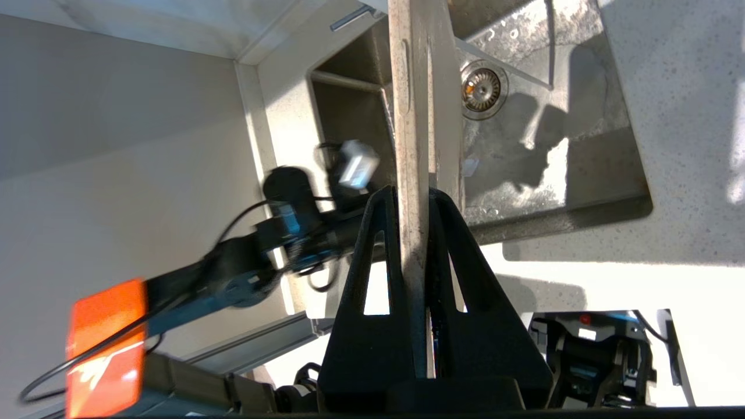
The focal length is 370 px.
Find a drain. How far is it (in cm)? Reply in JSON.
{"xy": [482, 76], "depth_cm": 72.1}
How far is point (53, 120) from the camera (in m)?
0.598
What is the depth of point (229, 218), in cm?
77.3
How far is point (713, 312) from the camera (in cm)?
37.7
